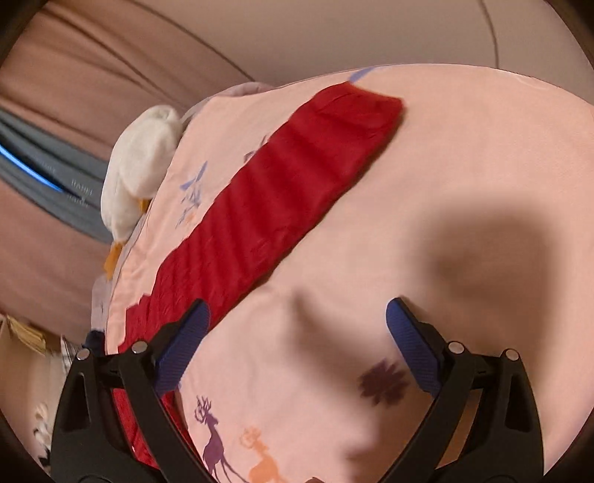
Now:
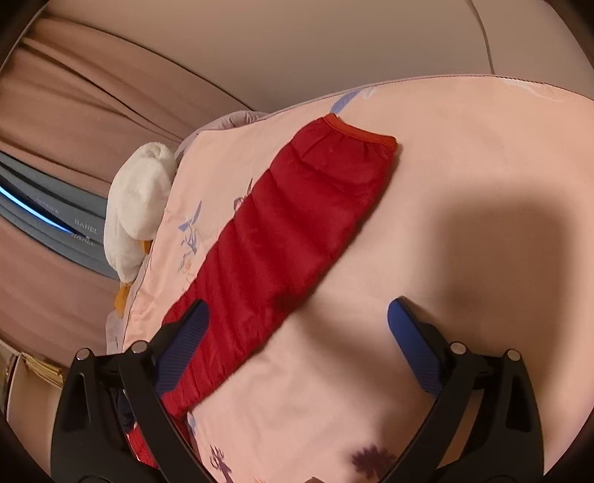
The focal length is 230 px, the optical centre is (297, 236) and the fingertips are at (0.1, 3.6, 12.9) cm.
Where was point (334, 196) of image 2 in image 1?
[348, 136]
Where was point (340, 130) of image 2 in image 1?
[356, 92]
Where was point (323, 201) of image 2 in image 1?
[338, 140]
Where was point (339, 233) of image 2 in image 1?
[351, 164]
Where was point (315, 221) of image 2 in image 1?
[333, 156]
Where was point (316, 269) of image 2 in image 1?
[328, 194]
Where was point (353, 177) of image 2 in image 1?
[367, 122]
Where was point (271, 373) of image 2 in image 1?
[273, 303]
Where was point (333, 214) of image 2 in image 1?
[347, 149]
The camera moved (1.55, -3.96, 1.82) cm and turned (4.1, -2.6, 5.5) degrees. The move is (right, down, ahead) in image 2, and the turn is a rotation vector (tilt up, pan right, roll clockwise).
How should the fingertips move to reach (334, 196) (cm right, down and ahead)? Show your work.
Match in image 1: (348, 136)
Lens distortion: too large to triangulate
Estimated depth ~ 14.4 cm
Right of the camera = (x - centre x) * depth / focal length = (334 - 297) * 14.4 / 230 = 2.3 cm
Down from the camera = (y - centre y) * depth / focal length = (196 - 236) * 14.4 / 230 = -2.5 cm
From the fingertips = (right, down, depth) - fingertips = (2.3, -2.5, 14.4) - (0.1, 3.6, 12.9) = (2.2, -6.1, 1.5) cm
Between the fingers? no
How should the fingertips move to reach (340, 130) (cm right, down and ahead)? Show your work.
Match in image 1: (356, 92)
Lens distortion: too large to triangulate
Estimated depth ~ 15.7 cm
Right of the camera ~ 3.2 cm
Down from the camera ~ -8.0 cm
From the fingertips = (right, down, depth) - fingertips = (3.2, -8.0, 15.7) - (0.1, 3.6, 12.9) = (3.1, -11.6, 2.8) cm
Between the fingers? no
